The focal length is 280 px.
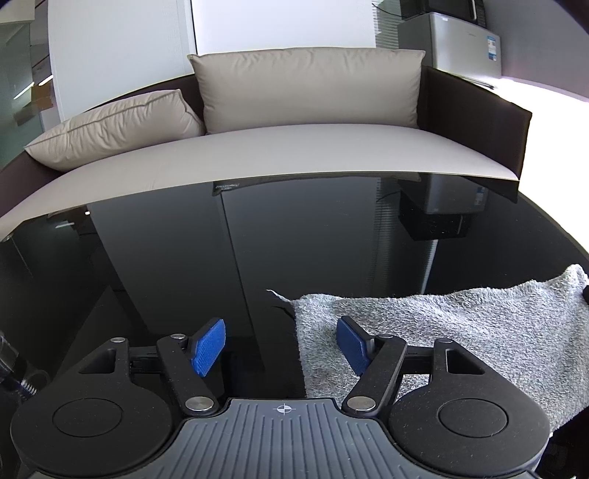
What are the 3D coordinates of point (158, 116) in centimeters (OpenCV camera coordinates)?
(-48.8, -56.4, 90.1)

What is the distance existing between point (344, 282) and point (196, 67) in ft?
3.814

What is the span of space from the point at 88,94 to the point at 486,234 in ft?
6.337

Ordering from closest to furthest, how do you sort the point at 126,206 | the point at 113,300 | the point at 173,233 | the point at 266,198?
the point at 113,300 < the point at 173,233 < the point at 266,198 < the point at 126,206

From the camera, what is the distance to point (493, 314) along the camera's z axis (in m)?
0.162

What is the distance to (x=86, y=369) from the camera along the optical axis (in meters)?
0.069

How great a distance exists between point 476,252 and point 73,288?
1.462 ft

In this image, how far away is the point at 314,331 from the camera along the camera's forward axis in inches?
7.03

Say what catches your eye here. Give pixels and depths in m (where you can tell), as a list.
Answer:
- beige sofa (276, 147): 0.689 m
- grey terry towel (460, 332): 0.157 m
- glossy black table (295, 240): 0.278 m
- silver fridge (453, 44)

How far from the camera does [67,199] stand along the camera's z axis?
0.614 m

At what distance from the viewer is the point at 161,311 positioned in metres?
0.216

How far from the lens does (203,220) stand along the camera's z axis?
337 millimetres

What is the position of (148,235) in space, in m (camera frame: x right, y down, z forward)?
(-0.172, -0.030, 0.324)

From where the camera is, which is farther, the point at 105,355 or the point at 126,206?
the point at 126,206

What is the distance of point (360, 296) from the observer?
207 millimetres

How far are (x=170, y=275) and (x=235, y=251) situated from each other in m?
0.070

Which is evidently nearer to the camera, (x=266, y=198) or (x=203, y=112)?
(x=266, y=198)

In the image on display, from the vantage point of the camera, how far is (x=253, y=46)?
1075 millimetres
